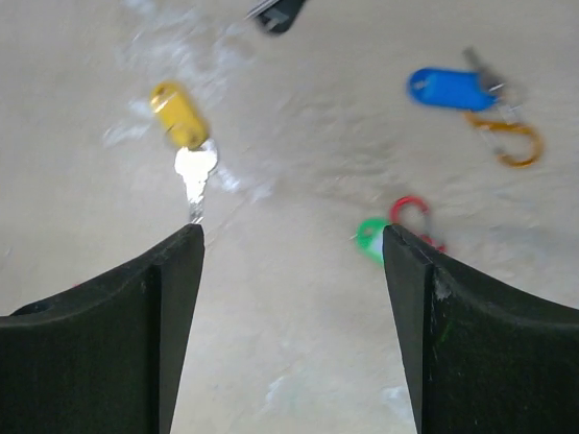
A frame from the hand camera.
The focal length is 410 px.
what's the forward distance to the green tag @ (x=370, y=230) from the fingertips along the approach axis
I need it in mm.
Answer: About 51 mm.
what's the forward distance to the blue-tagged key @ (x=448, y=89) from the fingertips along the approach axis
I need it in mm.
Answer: About 107 mm.
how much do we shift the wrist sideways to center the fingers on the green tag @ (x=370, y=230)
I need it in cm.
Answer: Right: 4.5 cm.
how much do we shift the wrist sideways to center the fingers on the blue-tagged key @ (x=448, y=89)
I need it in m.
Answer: Right: 0.087 m.
